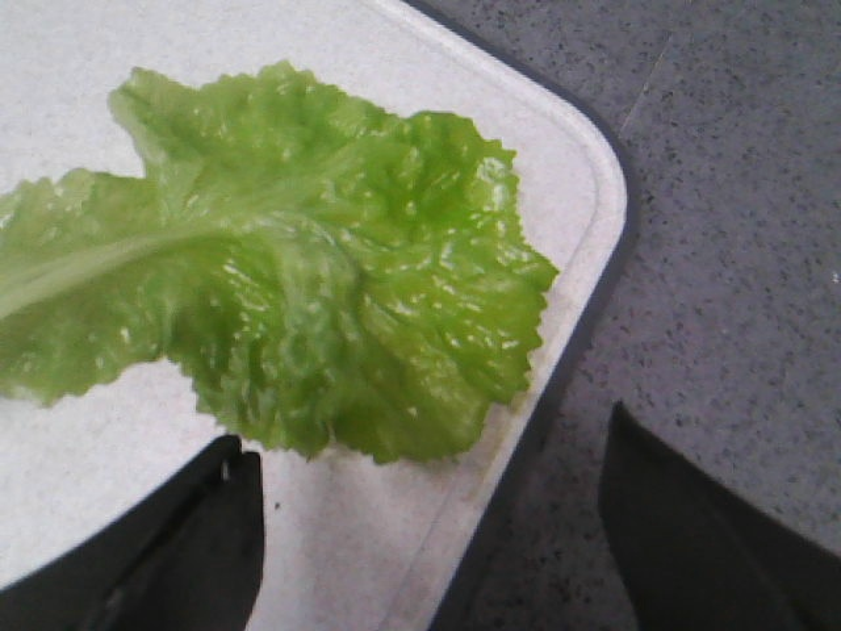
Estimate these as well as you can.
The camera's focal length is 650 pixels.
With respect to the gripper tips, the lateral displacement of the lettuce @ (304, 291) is 3.0 centimeters to the left.
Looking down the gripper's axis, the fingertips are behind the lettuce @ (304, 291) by 4.5 centimeters.
